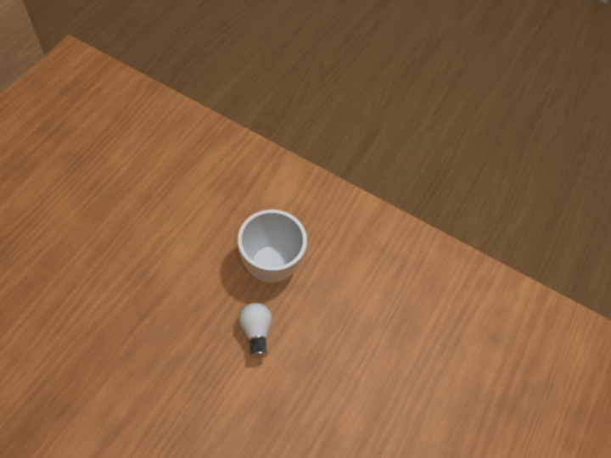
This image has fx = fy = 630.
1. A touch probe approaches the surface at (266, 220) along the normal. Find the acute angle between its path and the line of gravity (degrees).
86
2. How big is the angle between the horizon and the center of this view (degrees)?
60
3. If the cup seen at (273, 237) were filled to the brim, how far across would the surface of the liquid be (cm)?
6.0
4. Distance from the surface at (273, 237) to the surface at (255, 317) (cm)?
10.0
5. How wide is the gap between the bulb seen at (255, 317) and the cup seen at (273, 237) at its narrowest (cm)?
2.4
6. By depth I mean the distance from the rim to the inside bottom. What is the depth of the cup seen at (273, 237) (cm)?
5.3
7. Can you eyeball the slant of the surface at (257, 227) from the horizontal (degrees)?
82
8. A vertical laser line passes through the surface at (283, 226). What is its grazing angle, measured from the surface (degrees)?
8
